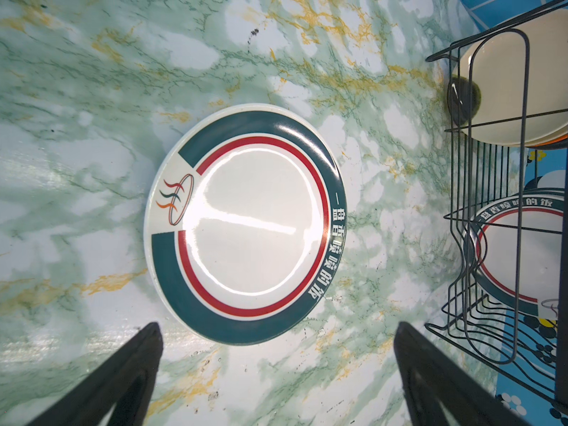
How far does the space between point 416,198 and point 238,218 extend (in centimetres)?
28.8

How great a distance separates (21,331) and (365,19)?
396 millimetres

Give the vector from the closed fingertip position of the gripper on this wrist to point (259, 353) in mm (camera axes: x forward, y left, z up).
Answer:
(135, 19, -79)

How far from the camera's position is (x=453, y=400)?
2.77 inches

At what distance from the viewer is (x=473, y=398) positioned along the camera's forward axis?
66 millimetres

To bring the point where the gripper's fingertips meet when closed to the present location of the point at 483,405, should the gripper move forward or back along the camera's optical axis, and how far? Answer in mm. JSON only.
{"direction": "back", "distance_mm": 33}

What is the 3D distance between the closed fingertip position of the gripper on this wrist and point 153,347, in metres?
0.046

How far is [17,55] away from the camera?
12.2 cm

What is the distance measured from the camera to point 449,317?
0.450m

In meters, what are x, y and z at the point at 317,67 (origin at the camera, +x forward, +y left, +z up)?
(0.239, -0.034, 0.140)

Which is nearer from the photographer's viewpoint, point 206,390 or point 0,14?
point 0,14

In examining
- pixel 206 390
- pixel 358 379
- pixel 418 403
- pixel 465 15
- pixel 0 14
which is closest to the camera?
pixel 418 403

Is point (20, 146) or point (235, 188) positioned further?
point (235, 188)

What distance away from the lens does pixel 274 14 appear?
0.207 m

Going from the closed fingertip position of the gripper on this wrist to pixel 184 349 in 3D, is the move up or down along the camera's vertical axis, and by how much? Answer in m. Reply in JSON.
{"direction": "down", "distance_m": 0.056}

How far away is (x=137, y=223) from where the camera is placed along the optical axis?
164 millimetres

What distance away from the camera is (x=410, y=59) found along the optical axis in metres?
0.329

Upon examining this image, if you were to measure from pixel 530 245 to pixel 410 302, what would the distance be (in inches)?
9.31

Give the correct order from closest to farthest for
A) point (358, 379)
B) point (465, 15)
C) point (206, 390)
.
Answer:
point (206, 390), point (358, 379), point (465, 15)

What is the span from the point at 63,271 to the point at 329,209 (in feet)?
0.692

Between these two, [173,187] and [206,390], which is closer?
[173,187]

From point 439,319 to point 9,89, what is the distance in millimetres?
576

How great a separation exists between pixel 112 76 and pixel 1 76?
0.052 metres

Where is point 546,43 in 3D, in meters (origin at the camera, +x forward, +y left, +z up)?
(0.301, -0.327, 0.199)

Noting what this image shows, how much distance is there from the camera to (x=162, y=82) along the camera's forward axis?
0.163 m

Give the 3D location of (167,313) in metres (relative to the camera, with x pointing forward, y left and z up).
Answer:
(0.182, 0.089, -0.072)

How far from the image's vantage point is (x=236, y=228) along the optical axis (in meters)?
0.200
